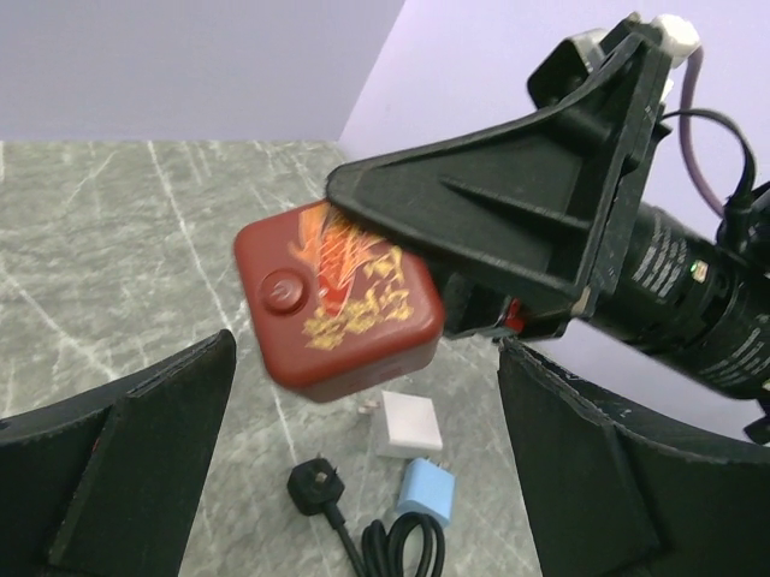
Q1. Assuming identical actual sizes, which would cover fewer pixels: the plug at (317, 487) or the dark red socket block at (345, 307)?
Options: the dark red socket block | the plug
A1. the plug

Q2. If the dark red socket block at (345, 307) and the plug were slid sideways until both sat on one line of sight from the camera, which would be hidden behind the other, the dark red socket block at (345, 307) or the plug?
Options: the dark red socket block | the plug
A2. the plug

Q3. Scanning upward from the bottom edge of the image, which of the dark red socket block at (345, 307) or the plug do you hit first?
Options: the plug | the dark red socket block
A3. the plug

